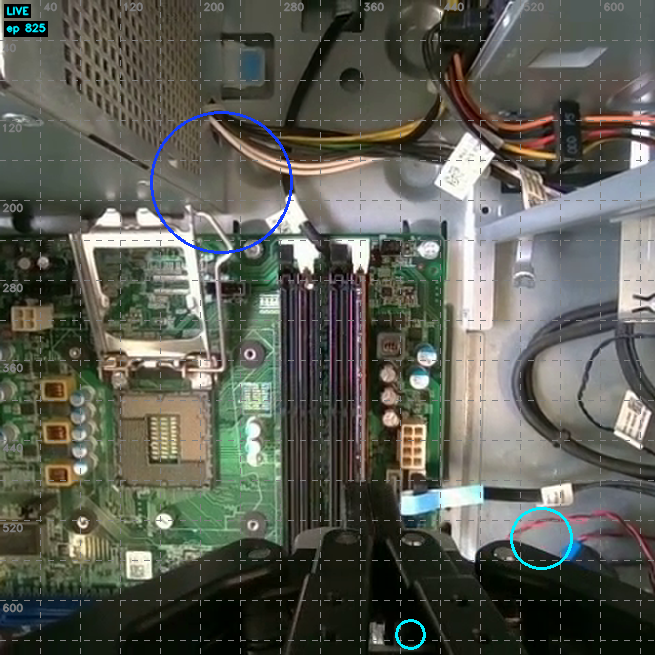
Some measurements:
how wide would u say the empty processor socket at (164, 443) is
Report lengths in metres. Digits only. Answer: 0.040
